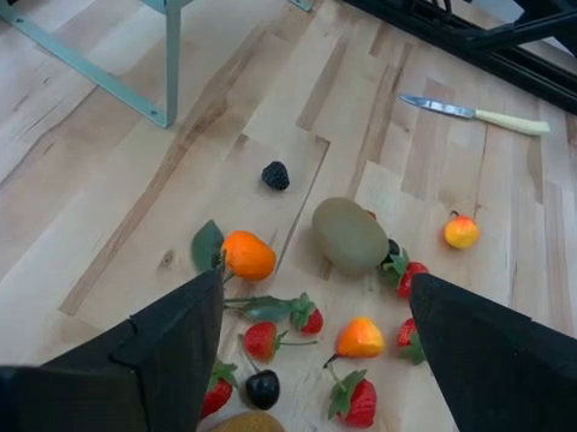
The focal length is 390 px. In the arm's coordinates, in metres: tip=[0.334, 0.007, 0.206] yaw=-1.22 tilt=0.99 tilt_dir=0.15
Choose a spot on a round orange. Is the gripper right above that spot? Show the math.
Round orange: at (249, 253)
Spot straight below the gripper: (220, 401)
Gap right in the picture ≈ 0.009 m
Gap up in the picture ≈ 0.097 m
Picture right, in the arm's axes = (cos(yaw), sin(yaw)) = (cos(-1.22), sin(-1.22)) = (0.344, -0.939)
Picture up, in the arm's axes = (-sin(yaw), cos(yaw)) = (0.939, 0.344)
Move = gap right · picture right + gap up · picture up = 0.009 · (0.344, -0.939) + 0.097 · (0.939, 0.344) = (0.094, 0.025) m
Target = tip + move = (0.334, 0.007) + (0.094, 0.025) = (0.428, 0.032) m
Length of the move = √(0.094² + 0.025²) = 0.097 m
Lined up (within 0.02 m)? 0.097 ≥ 0.02, so no
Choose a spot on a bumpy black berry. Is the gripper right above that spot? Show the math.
Bumpy black berry: at (275, 173)
Spot straight below the gripper: (220, 401)
Gap right in the picture ≈ 0.031 m
Gap up in the picture ≈ 0.193 m
Picture right, in the arm's axes = (cos(yaw), sin(yaw)) = (cos(-1.22), sin(-1.22)) = (0.344, -0.939)
Picture up, in the arm's axes = (-sin(yaw), cos(yaw)) = (0.939, 0.344)
Move = gap right · picture right + gap up · picture up = 0.031 · (0.344, -0.939) + 0.193 · (0.939, 0.344) = (0.192, 0.037) m
Target = tip + move = (0.334, 0.007) + (0.192, 0.037) = (0.526, 0.044) m
Length of the move = √(0.192² + 0.037²) = 0.196 m
Lined up (within 0.02 m)? 0.196 ≥ 0.02, so no
